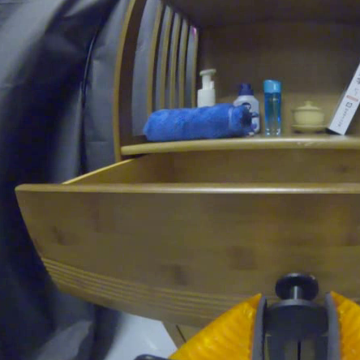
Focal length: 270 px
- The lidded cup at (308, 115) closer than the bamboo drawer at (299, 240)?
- no
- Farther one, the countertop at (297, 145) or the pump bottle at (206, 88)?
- the pump bottle
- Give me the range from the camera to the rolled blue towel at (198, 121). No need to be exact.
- roughly 0.41 meters
